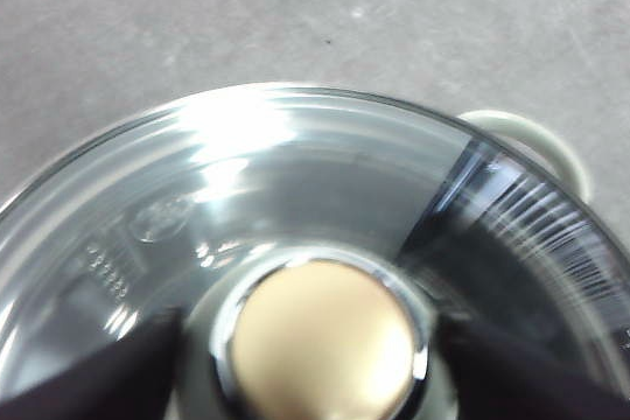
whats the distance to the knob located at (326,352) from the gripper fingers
approx. 0.8 in
